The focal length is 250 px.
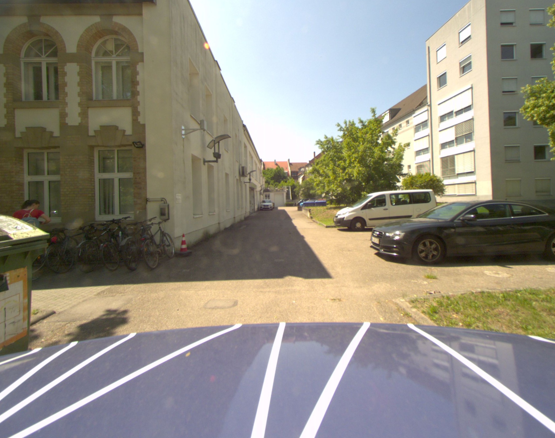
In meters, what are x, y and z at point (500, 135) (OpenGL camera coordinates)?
(19.98, 7.51, -21.30)

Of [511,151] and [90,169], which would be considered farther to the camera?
[511,151]

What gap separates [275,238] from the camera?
35.9 ft

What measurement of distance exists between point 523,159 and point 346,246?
2415 cm

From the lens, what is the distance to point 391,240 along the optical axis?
562cm

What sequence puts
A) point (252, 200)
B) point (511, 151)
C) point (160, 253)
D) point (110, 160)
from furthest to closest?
point (252, 200) > point (511, 151) > point (110, 160) > point (160, 253)

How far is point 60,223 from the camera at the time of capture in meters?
7.42

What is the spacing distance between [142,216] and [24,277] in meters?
5.60

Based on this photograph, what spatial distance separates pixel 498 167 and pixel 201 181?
25808mm

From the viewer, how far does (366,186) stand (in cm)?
1966

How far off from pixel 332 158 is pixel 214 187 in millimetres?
16377

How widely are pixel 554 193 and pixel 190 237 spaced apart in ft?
101

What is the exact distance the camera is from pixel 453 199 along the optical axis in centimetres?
2620

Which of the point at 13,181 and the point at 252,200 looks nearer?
the point at 13,181

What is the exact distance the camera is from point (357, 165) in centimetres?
1822

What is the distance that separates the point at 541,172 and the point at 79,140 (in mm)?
32858

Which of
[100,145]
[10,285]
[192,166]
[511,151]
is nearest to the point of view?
[10,285]

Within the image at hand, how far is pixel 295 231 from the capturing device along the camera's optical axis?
13589mm

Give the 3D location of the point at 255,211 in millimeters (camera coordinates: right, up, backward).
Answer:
(-2942, 1057, -34727)

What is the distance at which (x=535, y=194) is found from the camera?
71.3 feet

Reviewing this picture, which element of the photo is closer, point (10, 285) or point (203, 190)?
point (10, 285)

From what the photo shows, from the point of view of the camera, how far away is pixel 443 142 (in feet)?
87.8

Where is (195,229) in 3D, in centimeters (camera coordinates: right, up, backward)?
(-300, -39, -932)
